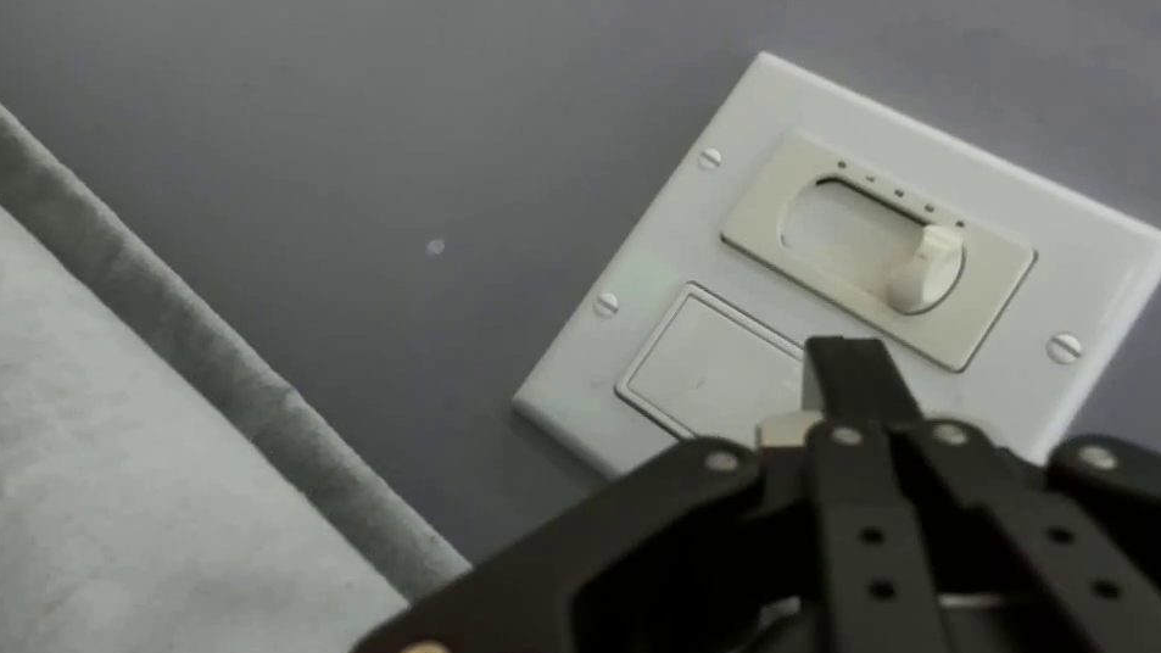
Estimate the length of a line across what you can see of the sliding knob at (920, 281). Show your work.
Actual size ≈ 2.2 cm
Edge pixels: (898, 312), (956, 232)
Size in pixels = √((956 − 898)² + (312 − 232)²) = 99 px
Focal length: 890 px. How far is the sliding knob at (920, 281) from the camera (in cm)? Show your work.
Distance = focal length × actual size ÷ size in pixels = 890 × 2.2 ÷ 99 = 19.8 cm
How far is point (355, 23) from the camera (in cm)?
28.1
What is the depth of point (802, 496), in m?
0.120
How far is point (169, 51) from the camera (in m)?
0.296
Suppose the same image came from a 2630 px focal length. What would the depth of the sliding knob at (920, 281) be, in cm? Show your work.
Distance = focal length × actual size ÷ size in pixels = 2630 × 2.2 ÷ 99 = 58.4 cm
